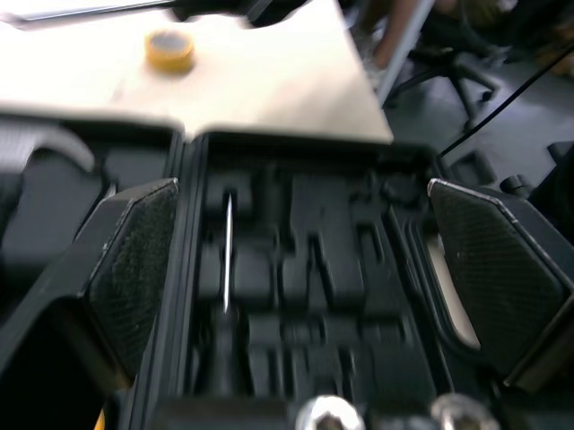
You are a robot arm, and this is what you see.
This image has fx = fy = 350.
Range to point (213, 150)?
25.9 cm
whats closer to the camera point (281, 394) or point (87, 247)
Point (87, 247)
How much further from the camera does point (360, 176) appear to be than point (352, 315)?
7.4 cm
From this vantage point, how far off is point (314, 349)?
18.4 cm
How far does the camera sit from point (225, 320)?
17.9 cm
